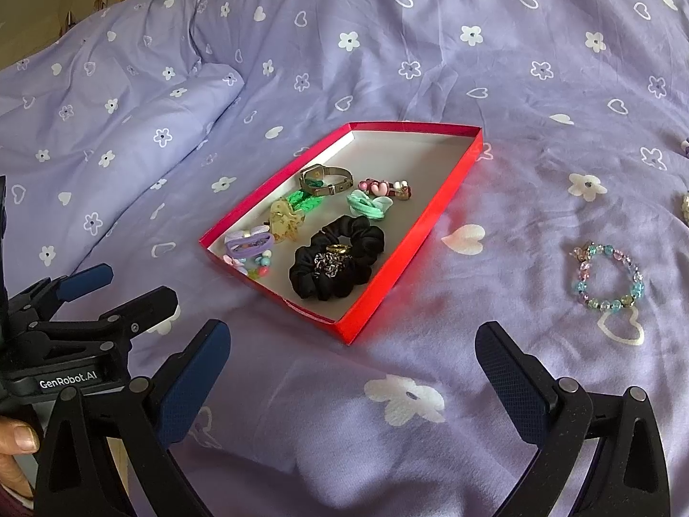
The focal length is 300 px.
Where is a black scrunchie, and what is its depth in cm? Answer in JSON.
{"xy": [367, 239], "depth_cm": 23.2}
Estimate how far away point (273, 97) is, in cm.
60.3
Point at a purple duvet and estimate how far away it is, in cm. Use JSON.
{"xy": [127, 136], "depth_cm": 48.7}
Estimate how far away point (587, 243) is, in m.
0.18
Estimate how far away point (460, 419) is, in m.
0.12
